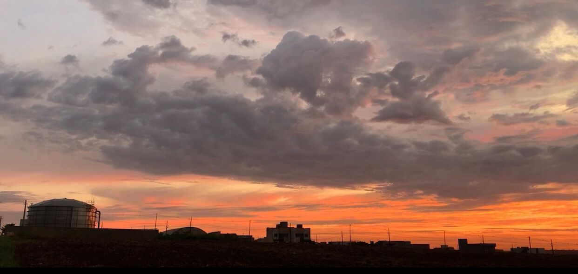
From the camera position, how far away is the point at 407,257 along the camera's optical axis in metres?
52.0

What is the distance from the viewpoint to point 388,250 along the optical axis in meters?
59.2

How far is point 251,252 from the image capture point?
171 ft

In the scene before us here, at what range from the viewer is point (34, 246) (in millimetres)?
52594

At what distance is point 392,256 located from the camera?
52500 mm

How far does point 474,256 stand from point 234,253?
1076 inches

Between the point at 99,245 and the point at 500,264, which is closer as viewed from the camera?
the point at 500,264

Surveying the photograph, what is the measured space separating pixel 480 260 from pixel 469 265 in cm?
515

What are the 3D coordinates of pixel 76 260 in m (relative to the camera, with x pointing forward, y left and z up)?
(39.44, 18.15, -10.55)

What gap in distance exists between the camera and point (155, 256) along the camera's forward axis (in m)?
44.6

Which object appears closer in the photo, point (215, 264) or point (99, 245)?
point (215, 264)

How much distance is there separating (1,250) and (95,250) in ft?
31.2

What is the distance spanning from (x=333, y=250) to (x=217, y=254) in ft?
54.8

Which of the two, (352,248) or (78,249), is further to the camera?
(352,248)

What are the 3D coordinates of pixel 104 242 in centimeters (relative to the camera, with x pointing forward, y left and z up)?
(5791, 2309, -1322)

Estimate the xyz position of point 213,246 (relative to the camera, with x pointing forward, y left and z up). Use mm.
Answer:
(59781, 9771, -14131)

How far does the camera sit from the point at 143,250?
49281 mm

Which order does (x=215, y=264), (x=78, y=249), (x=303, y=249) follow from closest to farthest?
1. (x=215, y=264)
2. (x=78, y=249)
3. (x=303, y=249)

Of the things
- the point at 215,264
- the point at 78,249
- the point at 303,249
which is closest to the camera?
the point at 215,264

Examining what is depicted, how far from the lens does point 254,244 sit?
67062 millimetres

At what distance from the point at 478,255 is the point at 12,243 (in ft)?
187

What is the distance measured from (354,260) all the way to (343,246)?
2179cm

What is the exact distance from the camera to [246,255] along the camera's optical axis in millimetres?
49219
